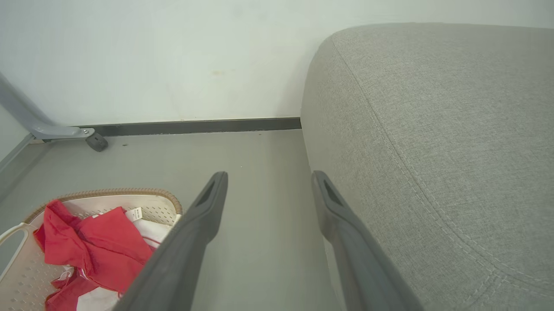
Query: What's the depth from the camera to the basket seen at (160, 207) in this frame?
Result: 41.4 centimetres
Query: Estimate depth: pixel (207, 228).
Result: 8.5 centimetres
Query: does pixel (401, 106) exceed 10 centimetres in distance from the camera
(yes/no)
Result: yes
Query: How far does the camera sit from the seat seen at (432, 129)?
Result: 20.2 centimetres
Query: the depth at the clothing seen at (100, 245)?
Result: 37.9 centimetres
